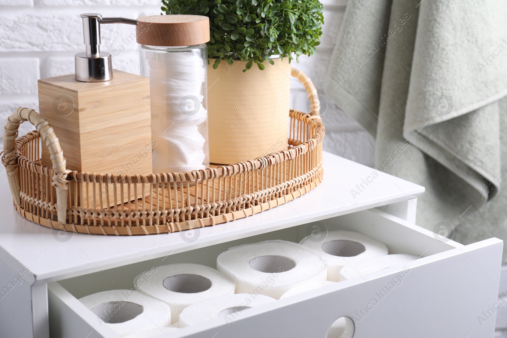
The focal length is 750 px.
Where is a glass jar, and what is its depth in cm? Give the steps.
Pixel: (178, 106)
Edge pixels: (173, 46), (182, 171)
Apparent size = √((182 − 173)² + (171 − 46)²) = 125 px
True size ≈ 12.4 cm
Distance = focal length × true size ÷ apparent size = 750 × 12.4 ÷ 125 = 74.4 cm
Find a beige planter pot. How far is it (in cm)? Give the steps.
Pixel: (247, 110)
Edge pixels: (232, 163), (266, 61)
Apparent size = √((266 − 232)² + (163 − 61)²) = 108 px
True size ≈ 11.6 cm
Distance = focal length × true size ÷ apparent size = 750 × 11.6 ÷ 108 = 80.6 cm
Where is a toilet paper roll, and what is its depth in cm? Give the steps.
Pixel: (271, 266)
Edge pixels: (216, 267), (326, 266)
Apparent size = √((326 − 216)² + (267 − 266)²) = 110 px
True size ≈ 11.0 cm
Distance = focal length × true size ÷ apparent size = 750 × 11.0 ÷ 110 = 75.0 cm
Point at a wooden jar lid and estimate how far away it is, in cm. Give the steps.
Pixel: (173, 30)
Edge pixels: (136, 31), (209, 29)
Apparent size = √((209 − 136)² + (31 − 29)²) = 73 px
True size ≈ 6.9 cm
Distance = focal length × true size ÷ apparent size = 750 × 6.9 ÷ 73 = 70.9 cm
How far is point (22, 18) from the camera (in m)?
0.889
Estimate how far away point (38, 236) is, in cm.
67.4
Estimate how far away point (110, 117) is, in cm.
67.9
